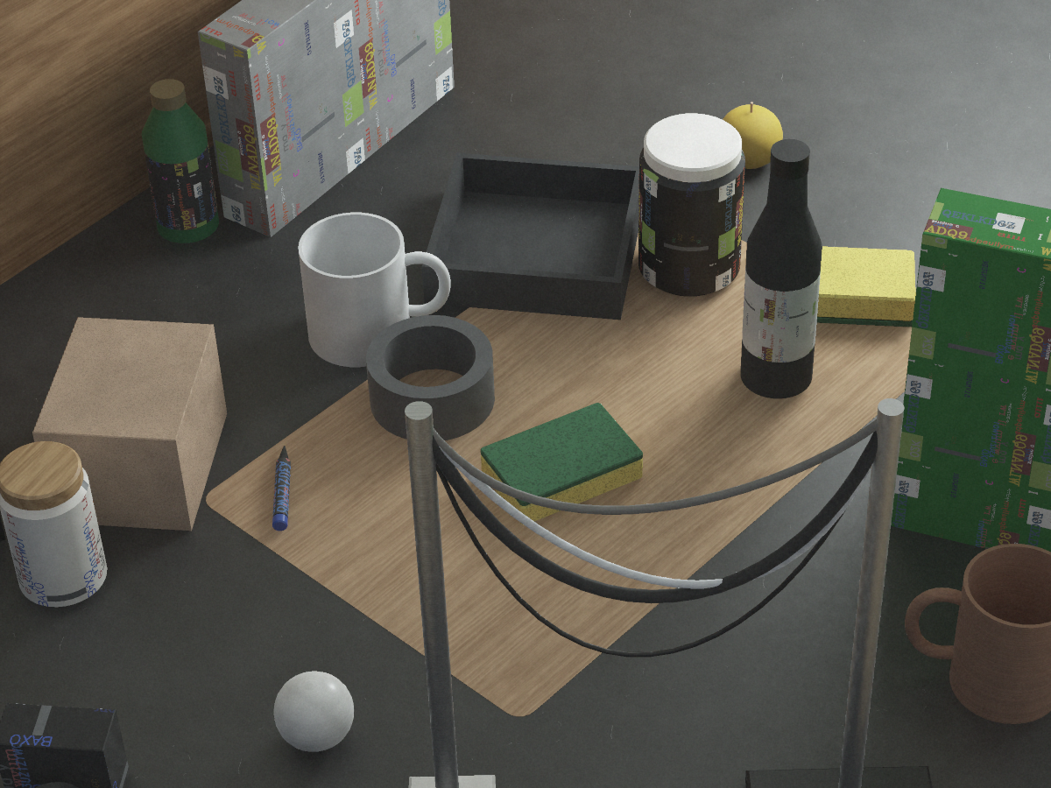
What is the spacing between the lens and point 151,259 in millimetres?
2072

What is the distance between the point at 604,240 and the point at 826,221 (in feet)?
0.663

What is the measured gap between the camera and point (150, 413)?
1773mm

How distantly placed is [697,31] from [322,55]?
450mm

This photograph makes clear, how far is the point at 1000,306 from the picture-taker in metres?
1.624

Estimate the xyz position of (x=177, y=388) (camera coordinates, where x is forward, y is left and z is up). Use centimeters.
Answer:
(179.4, 27.0, 0.4)

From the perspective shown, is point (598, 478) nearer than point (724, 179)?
Yes

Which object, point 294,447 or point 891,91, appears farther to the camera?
point 891,91

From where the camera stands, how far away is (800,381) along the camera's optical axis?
6.257ft

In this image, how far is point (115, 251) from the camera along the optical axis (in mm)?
2082

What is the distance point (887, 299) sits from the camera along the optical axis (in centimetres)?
195.8

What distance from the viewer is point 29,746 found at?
61.86 inches

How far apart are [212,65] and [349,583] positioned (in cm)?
50.3

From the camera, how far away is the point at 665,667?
1.699m

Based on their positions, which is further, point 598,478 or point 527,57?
point 527,57

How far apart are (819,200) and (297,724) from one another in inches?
30.40

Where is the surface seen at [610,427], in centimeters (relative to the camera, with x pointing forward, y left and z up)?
(185.2, -6.8, -2.7)
